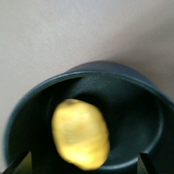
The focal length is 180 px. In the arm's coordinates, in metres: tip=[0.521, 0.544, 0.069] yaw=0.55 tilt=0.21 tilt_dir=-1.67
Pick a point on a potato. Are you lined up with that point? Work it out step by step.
Potato: at (80, 134)
Spot straight below the gripper: (90, 142)
Error right in the picture ~ -0.010 m
Error up in the picture ~ 0.008 m
Picture right, in the arm's axes = (cos(yaw), sin(yaw)) = (cos(0.55), sin(0.55)) = (0.853, 0.523)
Picture up, in the arm's axes = (-sin(yaw), cos(yaw)) = (-0.523, 0.853)
Move = error right * picture right + error up * picture up = -0.010 * (0.853, 0.523) + 0.008 * (-0.523, 0.853) = (-0.013, 0.002) m
Goal = tip + move = (0.521, 0.544) + (-0.013, 0.002) = (0.508, 0.546) m
Distance to move = sqrt((-0.013)**2 + 0.002**2) = 0.013 m
Lined up (within 0.02 m)? 0.013 < 0.02, so yes
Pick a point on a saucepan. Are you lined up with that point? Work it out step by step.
Saucepan: at (134, 127)
Spot straight below the gripper: (90, 142)
Error right in the picture ~ 0.049 m
Error up in the picture ~ -0.006 m (as if seen from straight overhead; perspective puts the point's pixel above the landing spot)
Picture right, in the arm's axes = (cos(yaw), sin(yaw)) = (cos(0.55), sin(0.55)) = (0.853, 0.523)
Picture up, in the arm's axes = (-sin(yaw), cos(yaw)) = (-0.523, 0.853)
Move = error right * picture right + error up * picture up = 0.049 * (0.853, 0.523) + (-0.006) * (-0.523, 0.853) = (0.045, 0.021) m
Goal = tip + move = (0.521, 0.544) + (0.045, 0.021) = (0.566, 0.565) m
Distance to move = sqrt(0.045**2 + 0.021**2) = 0.050 m
Lined up (within 0.02 m)? 0.050 >= 0.02, so no
